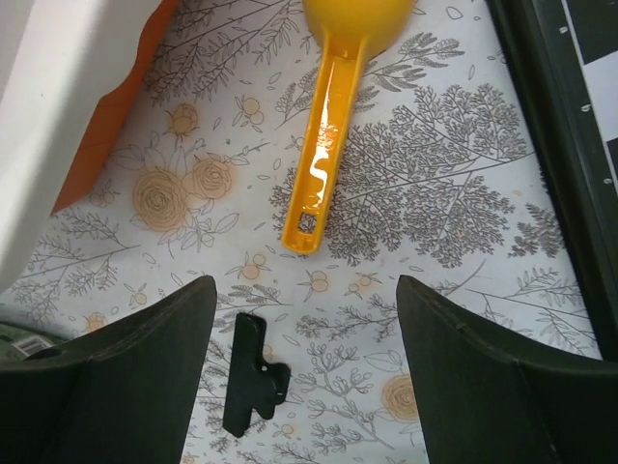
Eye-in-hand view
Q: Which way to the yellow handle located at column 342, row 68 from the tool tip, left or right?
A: Right.
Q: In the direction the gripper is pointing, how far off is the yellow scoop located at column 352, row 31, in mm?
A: 113 millimeters.
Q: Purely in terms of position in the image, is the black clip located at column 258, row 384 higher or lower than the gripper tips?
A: Lower.
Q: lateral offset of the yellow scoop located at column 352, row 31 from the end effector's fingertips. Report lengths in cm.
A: 2.2 centimeters to the right.
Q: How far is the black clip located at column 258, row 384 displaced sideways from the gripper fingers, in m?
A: 0.035 meters to the left.
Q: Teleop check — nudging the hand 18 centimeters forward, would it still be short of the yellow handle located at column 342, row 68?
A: No.
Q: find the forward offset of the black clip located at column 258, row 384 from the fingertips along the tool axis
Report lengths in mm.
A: 11 millimeters.
